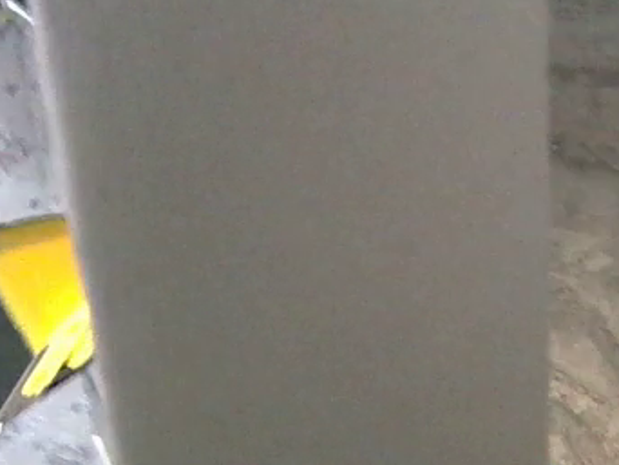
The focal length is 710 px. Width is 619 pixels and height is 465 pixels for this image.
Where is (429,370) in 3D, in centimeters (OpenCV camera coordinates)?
(0.9, 1.0, 5.0)

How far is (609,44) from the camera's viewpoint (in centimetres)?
8.4

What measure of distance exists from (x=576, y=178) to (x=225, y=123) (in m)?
0.064

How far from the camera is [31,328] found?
21.8cm

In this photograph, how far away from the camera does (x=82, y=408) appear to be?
0.787 meters

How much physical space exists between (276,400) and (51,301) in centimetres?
19.0

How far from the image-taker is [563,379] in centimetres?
10.4

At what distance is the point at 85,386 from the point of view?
767 mm

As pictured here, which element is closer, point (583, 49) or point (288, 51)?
point (288, 51)

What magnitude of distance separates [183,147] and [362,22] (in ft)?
0.045

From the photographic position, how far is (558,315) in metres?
0.102

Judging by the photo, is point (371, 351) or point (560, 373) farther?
point (560, 373)

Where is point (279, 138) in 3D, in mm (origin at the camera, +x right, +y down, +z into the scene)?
(-2, -6, 45)

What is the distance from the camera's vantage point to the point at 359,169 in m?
0.046

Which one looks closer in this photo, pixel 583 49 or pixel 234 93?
pixel 234 93

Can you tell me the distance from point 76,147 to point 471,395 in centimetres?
3.2

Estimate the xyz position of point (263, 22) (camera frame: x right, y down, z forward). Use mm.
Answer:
(-3, -13, 43)

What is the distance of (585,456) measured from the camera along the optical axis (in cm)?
10.3

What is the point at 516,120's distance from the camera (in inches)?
1.88
